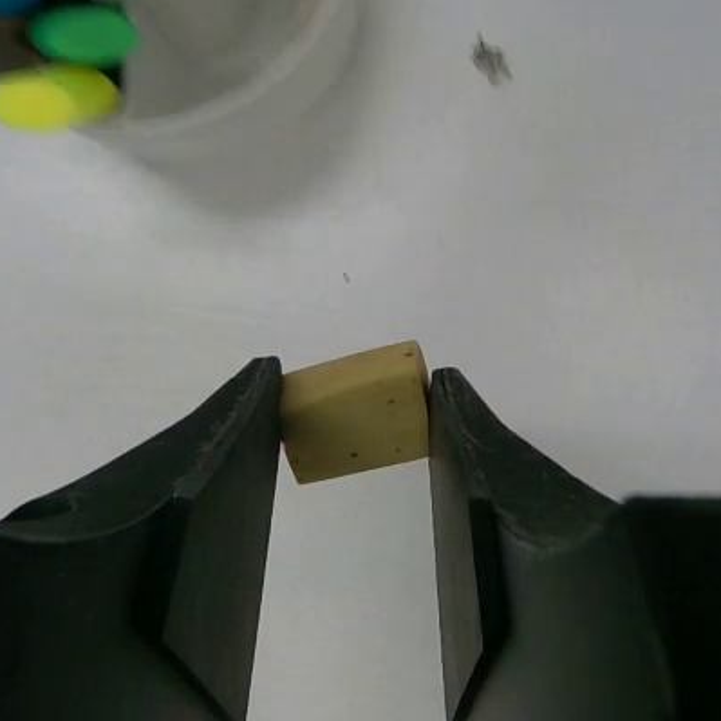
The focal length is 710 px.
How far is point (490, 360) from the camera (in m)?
0.319
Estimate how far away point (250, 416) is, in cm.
11.2
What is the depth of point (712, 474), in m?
0.318
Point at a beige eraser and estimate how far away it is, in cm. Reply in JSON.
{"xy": [356, 418], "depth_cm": 13.7}
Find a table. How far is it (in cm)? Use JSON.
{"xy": [676, 215], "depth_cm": 31.8}
